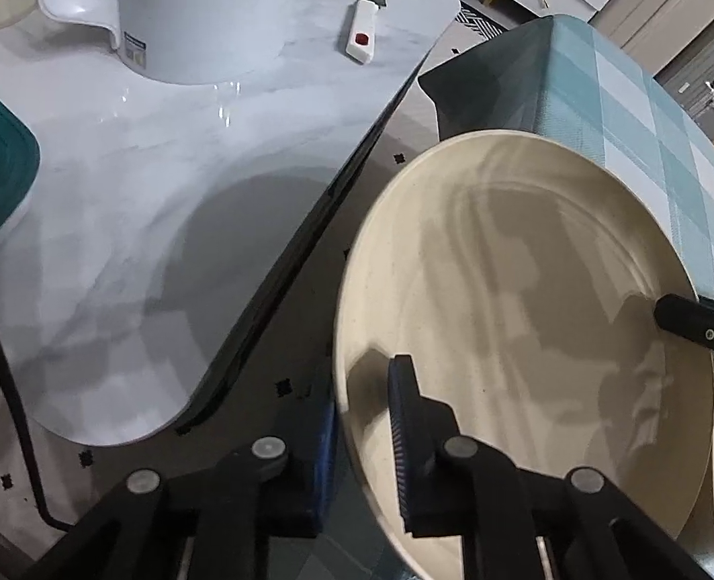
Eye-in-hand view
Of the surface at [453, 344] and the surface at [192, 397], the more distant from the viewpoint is the surface at [192, 397].
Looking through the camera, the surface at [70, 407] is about 16.7 cm away.
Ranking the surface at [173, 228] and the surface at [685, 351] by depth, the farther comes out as the surface at [173, 228].
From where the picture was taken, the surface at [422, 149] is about 77.0 cm away.
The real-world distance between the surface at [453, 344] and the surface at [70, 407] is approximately 18.6 cm.
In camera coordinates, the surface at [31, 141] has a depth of 16.5 cm.
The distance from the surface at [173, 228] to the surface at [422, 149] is 65.0 cm.
